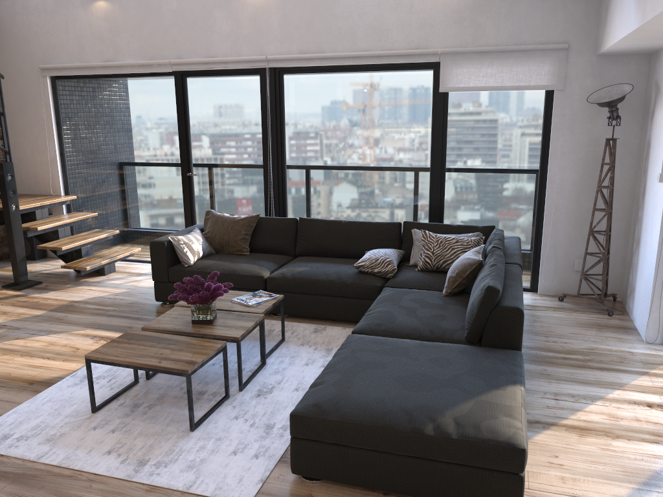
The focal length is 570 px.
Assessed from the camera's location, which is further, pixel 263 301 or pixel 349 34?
pixel 349 34

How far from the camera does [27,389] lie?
11.5 feet

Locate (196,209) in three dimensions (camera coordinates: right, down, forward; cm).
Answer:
(-145, -51, 617)

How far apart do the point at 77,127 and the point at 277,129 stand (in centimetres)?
238

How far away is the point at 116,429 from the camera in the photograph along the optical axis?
119 inches

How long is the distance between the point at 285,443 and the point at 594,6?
4112 millimetres

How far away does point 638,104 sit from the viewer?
15.2 ft

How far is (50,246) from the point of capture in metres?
5.65

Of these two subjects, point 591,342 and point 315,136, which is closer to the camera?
point 591,342

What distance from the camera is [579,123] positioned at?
481 cm

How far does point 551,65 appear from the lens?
4.76 m

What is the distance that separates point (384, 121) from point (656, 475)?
145 inches

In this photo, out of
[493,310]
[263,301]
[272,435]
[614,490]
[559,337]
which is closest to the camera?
[614,490]

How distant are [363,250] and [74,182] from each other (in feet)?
11.9

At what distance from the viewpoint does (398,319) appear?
3.55 meters

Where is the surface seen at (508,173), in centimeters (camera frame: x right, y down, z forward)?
(159, -75, 515)

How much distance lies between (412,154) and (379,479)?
138 inches

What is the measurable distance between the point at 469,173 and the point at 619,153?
1233 millimetres

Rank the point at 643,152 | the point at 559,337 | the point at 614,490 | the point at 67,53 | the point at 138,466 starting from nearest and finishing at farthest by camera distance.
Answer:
the point at 614,490
the point at 138,466
the point at 559,337
the point at 643,152
the point at 67,53

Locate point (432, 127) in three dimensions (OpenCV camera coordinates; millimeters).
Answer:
(923, -1180, 5228)

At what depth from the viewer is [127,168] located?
20.6ft

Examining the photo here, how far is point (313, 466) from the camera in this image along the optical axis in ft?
8.34

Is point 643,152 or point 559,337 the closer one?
point 559,337
